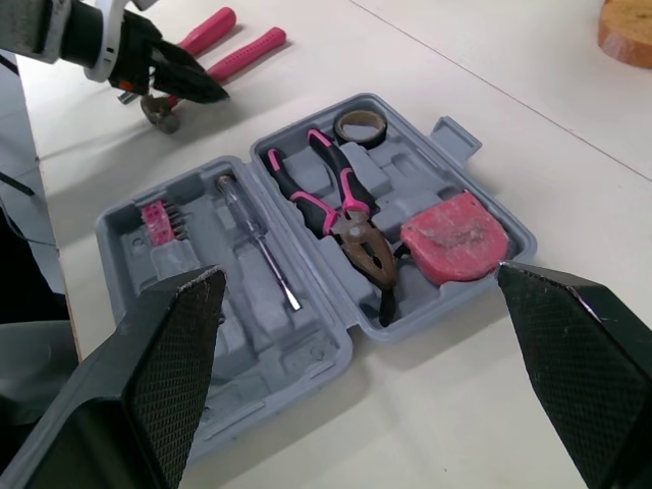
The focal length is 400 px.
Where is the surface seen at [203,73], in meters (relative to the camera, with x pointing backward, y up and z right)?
(-0.372, 0.163, -0.116)

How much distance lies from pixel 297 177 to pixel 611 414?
0.888 feet

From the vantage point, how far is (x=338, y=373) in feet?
0.709

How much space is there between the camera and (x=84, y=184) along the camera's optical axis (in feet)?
1.184

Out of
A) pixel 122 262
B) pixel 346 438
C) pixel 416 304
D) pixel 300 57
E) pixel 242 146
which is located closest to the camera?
pixel 346 438

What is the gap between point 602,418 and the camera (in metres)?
0.065

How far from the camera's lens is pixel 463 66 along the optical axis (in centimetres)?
37.8

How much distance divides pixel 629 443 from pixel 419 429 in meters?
0.158

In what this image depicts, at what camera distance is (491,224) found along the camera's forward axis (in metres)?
0.250

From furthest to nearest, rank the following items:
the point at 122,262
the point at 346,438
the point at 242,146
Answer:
1. the point at 242,146
2. the point at 122,262
3. the point at 346,438

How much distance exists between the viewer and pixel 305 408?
0.718 feet

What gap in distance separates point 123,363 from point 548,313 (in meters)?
0.078

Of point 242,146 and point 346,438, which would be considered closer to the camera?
point 346,438

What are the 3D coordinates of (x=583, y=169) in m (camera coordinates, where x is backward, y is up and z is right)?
(-0.284, 0.056, 0.186)

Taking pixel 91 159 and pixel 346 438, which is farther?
pixel 91 159

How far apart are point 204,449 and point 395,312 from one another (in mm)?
128

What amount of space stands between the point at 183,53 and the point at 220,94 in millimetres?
46

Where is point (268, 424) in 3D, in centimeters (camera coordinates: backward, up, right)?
(-21.7, -9.7, -3.2)

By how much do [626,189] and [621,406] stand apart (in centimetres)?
27.0

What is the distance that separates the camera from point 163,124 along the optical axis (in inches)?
14.77

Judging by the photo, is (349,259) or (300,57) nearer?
(349,259)

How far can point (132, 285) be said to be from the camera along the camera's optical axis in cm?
28.0

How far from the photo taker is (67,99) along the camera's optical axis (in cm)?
44.6
